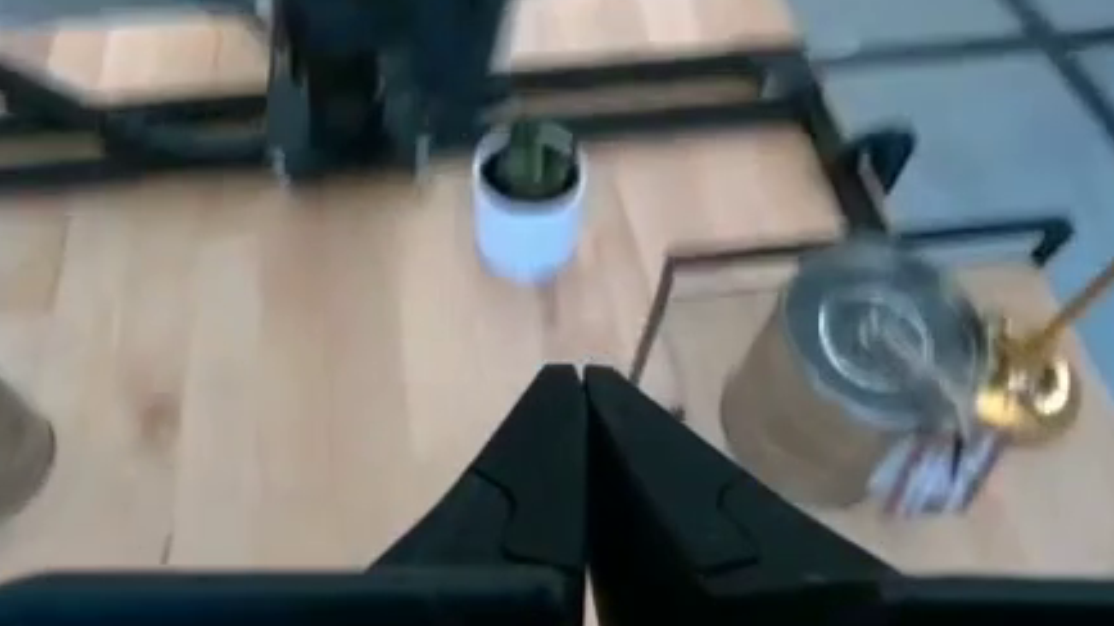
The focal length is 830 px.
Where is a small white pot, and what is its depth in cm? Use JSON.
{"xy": [524, 229], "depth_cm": 54.7}
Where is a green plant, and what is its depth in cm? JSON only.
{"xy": [537, 162], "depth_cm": 54.5}
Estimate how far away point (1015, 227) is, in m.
0.412
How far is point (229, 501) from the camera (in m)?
0.490
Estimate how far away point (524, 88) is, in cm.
67.6
